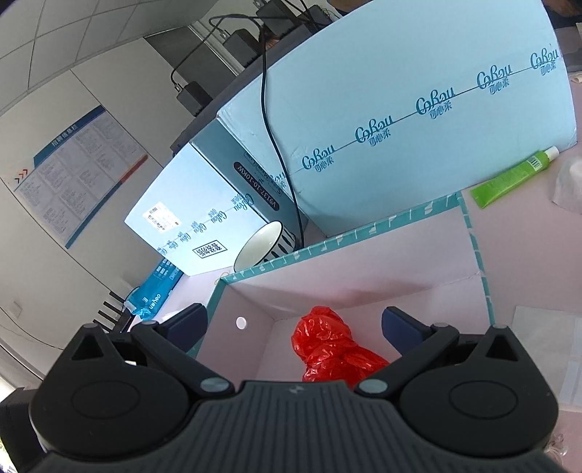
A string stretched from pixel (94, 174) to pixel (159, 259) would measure 91 centimetres.
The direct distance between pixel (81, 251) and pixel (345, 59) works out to 204 centimetres.
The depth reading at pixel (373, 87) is 26 centimetres.
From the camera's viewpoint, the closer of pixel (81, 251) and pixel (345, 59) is pixel (345, 59).
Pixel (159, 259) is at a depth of 202 centimetres.
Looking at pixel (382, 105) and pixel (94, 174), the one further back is pixel (94, 174).
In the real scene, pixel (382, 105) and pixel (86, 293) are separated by 204 centimetres, point to point.
